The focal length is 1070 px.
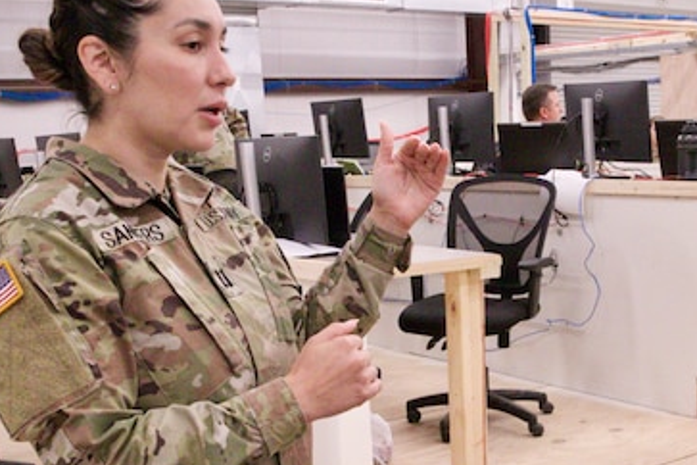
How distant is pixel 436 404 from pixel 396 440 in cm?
36

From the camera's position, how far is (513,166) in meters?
5.07

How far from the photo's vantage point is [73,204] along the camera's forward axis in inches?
50.6

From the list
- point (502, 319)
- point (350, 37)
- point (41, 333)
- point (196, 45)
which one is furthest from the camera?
point (350, 37)

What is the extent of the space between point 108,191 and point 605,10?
39.5 ft

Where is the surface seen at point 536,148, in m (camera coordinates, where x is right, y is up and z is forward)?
(0.88, 0.39, 5.00)

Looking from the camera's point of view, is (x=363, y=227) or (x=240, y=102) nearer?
(x=363, y=227)

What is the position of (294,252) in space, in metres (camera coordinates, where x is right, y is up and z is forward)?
(-0.18, -0.07, 3.87)

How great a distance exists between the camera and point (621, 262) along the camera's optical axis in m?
4.44

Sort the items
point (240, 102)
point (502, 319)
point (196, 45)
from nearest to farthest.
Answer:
point (196, 45)
point (502, 319)
point (240, 102)

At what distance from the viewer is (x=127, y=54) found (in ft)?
4.48

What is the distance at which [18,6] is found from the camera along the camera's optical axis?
10.1 meters

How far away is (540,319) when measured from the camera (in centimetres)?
491

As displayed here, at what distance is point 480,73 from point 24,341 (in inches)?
461

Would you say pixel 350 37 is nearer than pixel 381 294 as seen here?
No

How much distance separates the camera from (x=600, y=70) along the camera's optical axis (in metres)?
8.58

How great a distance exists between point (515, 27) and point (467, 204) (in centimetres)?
337

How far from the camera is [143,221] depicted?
133 cm

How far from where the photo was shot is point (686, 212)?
413 centimetres

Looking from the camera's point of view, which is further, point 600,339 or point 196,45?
point 600,339

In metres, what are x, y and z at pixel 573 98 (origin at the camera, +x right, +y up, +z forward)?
(1.21, 0.72, 5.76)

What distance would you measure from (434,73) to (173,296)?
1157 cm

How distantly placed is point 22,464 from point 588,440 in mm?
2127
